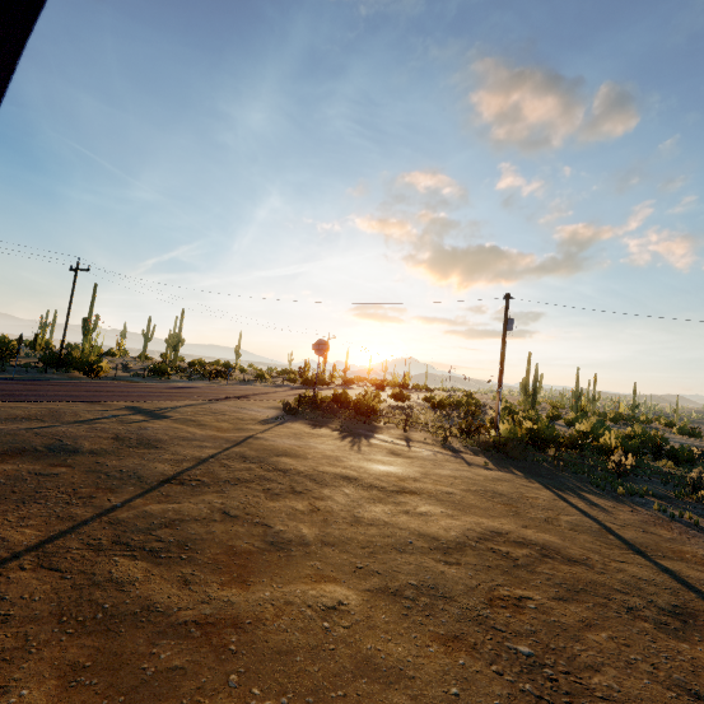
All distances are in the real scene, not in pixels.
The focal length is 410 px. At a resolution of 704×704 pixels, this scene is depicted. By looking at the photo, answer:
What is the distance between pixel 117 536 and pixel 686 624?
8.93 metres

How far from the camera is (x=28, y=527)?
631cm

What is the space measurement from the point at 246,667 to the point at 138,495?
5.26m

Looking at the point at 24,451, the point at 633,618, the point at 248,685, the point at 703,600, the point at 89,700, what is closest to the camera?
the point at 89,700

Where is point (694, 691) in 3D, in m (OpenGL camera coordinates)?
(3.90, -3.88, -5.00)

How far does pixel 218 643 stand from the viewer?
178 inches

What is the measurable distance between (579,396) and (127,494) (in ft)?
256

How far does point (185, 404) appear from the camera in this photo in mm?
21352

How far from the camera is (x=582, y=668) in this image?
16.8 ft

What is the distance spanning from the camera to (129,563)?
578 cm

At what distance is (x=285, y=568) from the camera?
640cm

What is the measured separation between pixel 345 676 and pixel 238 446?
390 inches

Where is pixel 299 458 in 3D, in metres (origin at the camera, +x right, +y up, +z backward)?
(-1.70, -3.38, -13.00)

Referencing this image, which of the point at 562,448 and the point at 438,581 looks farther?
the point at 562,448

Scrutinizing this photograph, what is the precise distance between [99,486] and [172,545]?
312 centimetres

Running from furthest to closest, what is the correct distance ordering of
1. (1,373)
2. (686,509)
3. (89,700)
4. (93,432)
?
(1,373), (686,509), (93,432), (89,700)

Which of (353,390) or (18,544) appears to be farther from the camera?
(353,390)

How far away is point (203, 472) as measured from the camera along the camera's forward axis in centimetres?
1029

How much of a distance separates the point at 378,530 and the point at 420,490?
11.4ft

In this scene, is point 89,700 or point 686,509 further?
point 686,509

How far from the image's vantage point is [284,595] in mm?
5629

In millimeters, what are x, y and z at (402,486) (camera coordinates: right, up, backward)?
(1388, -3766, -11657)

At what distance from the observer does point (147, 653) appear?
4207 mm
